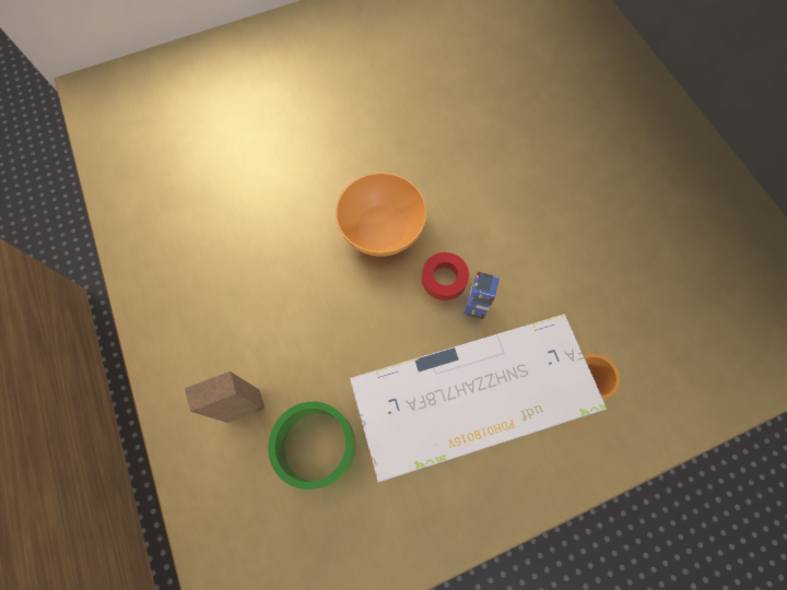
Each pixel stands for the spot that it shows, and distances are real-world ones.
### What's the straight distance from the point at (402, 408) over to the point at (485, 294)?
about 17.0 cm

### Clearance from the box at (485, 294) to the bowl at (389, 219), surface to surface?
about 9.2 cm

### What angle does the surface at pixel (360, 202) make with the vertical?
about 44 degrees

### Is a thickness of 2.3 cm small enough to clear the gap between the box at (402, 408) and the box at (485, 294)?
yes

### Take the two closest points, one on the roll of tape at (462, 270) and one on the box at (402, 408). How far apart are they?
about 8.8 cm

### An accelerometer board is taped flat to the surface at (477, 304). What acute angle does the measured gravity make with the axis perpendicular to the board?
about 90 degrees

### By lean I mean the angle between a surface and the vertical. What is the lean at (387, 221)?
about 90 degrees

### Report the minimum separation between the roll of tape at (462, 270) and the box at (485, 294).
about 0.8 cm

